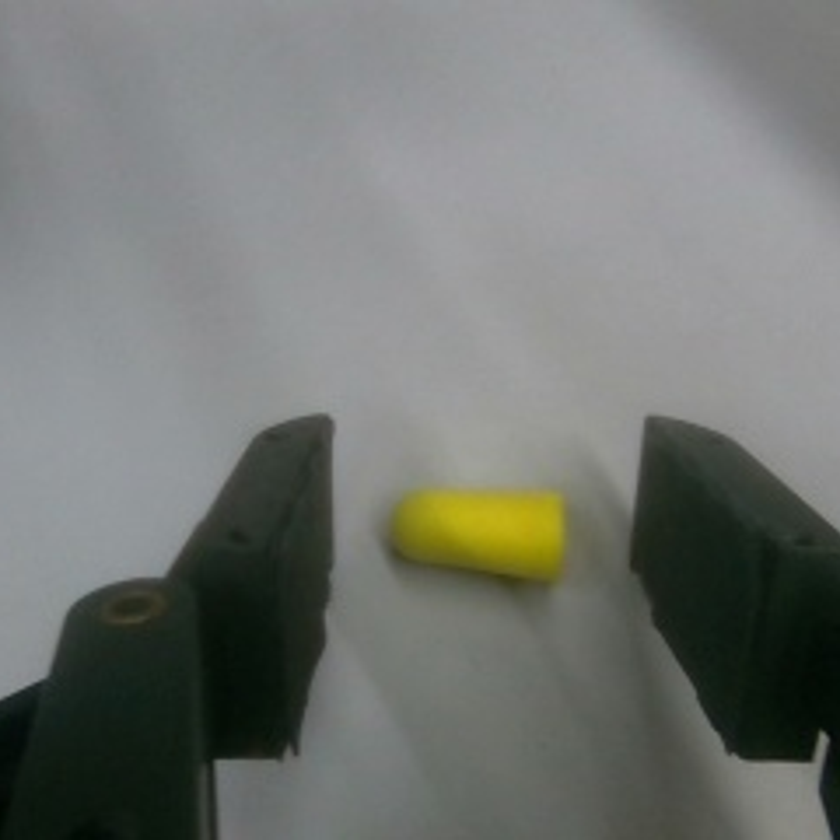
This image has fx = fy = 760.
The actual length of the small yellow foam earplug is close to 1 in.
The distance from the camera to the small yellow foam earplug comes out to 4 in.
